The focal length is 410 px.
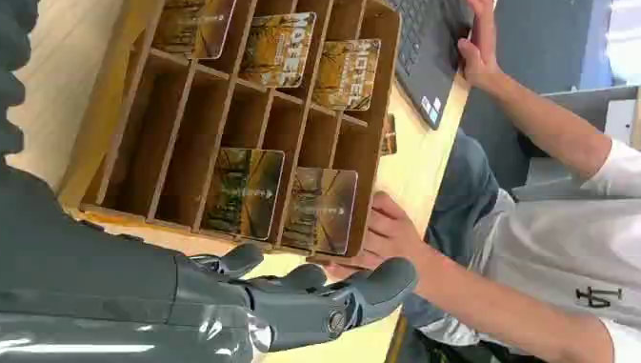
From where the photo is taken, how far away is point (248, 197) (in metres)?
0.275

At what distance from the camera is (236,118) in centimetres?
30.4

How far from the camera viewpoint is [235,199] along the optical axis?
0.278 metres

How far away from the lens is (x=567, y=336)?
2.143 ft

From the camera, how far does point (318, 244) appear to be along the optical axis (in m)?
0.291

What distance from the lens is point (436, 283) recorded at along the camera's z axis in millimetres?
602

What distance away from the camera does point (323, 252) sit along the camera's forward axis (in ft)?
0.950
